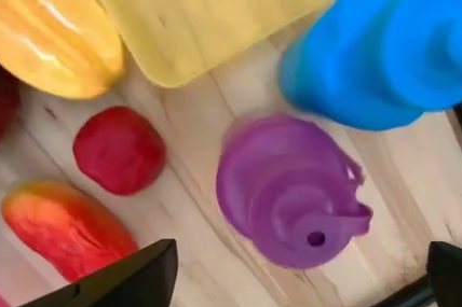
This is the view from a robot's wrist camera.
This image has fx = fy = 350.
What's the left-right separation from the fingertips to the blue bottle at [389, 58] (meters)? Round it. Maybe 0.03 m to the right.
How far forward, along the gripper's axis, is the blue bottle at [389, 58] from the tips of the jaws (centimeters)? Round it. 4 cm or so.
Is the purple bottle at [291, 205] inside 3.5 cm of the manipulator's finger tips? no
